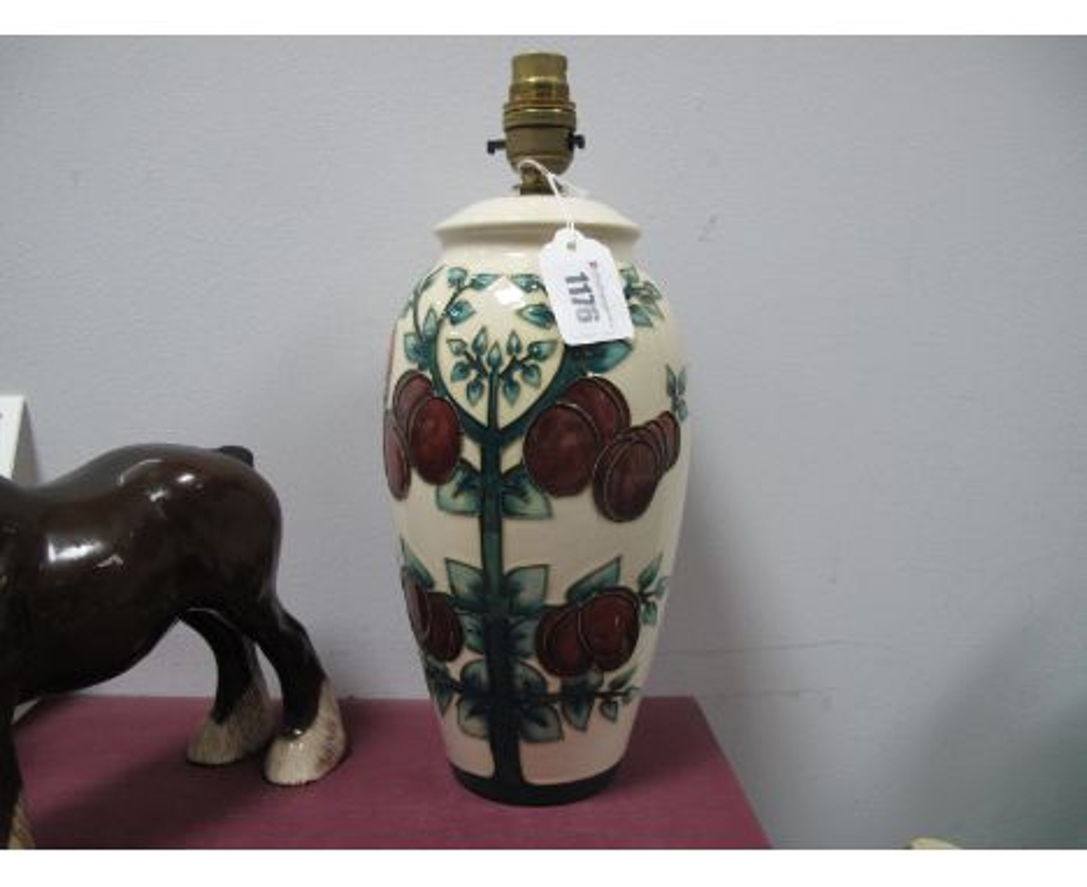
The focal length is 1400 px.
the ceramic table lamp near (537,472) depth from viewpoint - 23.2 in.
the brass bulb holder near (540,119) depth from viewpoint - 24.5 in.
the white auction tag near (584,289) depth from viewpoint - 23.2 in.
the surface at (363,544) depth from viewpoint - 30.2 in.
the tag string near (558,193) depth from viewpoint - 24.4 in.
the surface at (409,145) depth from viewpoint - 28.7 in.
